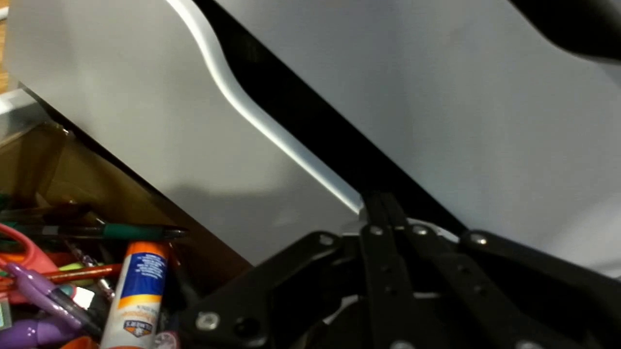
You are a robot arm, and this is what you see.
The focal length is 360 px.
Looking through the camera, pixel (523, 262) is about 10.7 centimetres away.
Looking through the camera, pixel (97, 138) is about 20.6 centimetres away.
Looking through the camera, pixel (79, 214) is about 24.9 centimetres away.
Looking through the camera, pixel (22, 158) is about 22.7 centimetres away.
Looking through the camera, pixel (78, 274) is about 23.0 centimetres away.
Looking through the camera, pixel (472, 191) is about 18.4 centimetres away.
